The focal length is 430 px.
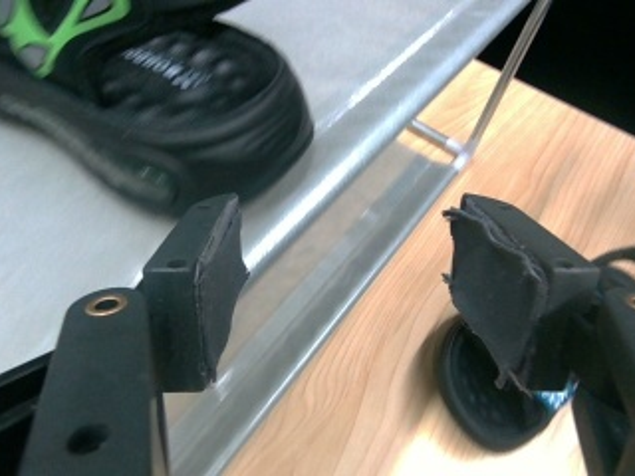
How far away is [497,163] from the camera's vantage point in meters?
0.420

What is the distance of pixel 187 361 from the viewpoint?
8.0 centimetres

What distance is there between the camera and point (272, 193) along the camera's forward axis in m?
0.140

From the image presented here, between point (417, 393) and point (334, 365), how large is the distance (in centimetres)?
6.0

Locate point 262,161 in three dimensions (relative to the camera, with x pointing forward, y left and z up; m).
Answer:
(0.139, 0.018, 0.025)

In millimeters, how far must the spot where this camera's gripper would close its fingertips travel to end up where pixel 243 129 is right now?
50

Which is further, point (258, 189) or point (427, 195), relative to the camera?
point (427, 195)

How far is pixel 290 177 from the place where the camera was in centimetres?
14.4

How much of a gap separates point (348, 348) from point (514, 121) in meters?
0.313

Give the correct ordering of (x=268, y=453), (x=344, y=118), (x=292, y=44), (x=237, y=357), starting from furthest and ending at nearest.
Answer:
(x=237, y=357) → (x=268, y=453) → (x=292, y=44) → (x=344, y=118)

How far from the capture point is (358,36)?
20.1 centimetres

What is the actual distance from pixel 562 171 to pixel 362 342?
274mm

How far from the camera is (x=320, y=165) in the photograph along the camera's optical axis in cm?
14.7

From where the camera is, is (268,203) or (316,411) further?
(316,411)

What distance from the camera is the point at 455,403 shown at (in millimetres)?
257

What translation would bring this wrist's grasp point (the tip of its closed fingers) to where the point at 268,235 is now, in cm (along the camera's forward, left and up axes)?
(2.3, 2.0, -0.4)

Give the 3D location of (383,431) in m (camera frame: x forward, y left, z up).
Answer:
(0.280, -0.043, -0.126)

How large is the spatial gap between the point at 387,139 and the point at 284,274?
7.63 inches

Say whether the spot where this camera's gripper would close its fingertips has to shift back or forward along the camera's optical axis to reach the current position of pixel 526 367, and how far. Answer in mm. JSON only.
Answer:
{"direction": "back", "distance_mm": 26}

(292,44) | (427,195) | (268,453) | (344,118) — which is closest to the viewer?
(344,118)

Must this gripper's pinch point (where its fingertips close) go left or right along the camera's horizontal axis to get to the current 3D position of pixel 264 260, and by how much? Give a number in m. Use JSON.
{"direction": "left", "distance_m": 0.020}

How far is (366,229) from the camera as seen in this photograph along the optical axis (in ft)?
1.199

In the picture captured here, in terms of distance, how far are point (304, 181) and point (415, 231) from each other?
24.4 centimetres

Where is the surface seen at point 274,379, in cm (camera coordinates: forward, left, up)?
(29.1, 2.9, -9.6)

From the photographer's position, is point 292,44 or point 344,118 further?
point 292,44

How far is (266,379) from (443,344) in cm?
12.1

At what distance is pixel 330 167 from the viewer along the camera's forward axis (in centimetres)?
14.6
